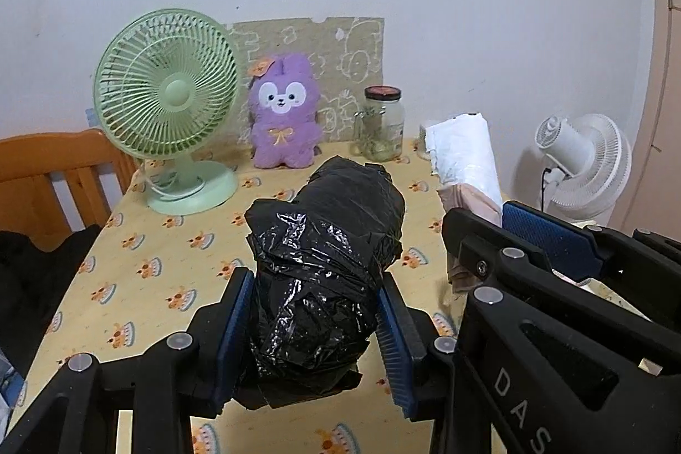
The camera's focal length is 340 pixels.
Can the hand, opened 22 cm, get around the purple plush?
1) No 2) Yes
2) Yes
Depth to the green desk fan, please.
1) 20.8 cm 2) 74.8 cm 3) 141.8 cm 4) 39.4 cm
4) 39.4 cm
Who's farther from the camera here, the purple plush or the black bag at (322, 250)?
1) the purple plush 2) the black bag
1) the purple plush
